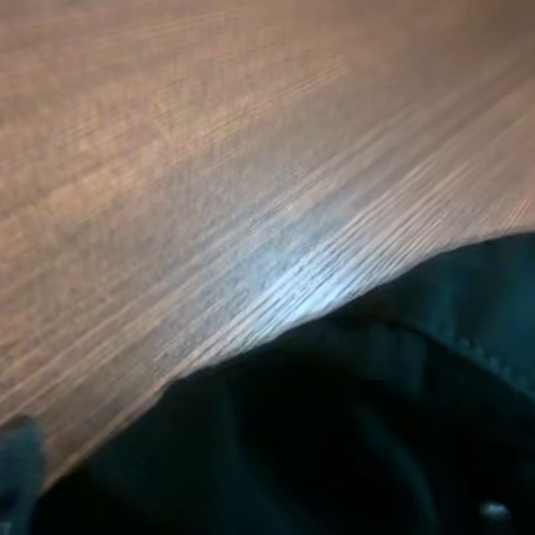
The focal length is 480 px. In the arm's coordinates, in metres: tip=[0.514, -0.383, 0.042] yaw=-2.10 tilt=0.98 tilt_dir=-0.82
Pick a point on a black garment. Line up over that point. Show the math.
Black garment: at (306, 446)
Going straight down, the gripper lands at: (186, 456)
Offset right in the image ~ 0.036 m
Offset up in the image ~ 0.005 m
Image right, in the arm's axes = (cos(yaw), sin(yaw)) = (cos(-2.10), sin(-2.10)) = (-0.505, -0.863)
Image up, in the arm's axes = (-sin(yaw), cos(yaw)) = (0.863, -0.505)
Move = offset right * image right + offset up * image up = 0.036 * (-0.505, -0.863) + 0.005 * (0.863, -0.505) = (-0.014, -0.034) m
Target = tip + move = (0.514, -0.383) + (-0.014, -0.034) = (0.500, -0.417) m
Length of the move = sqrt((-0.014)**2 + (-0.034)**2) = 0.037 m
Lined up before the move (within 0.02 m)? 0.037 >= 0.02, so no
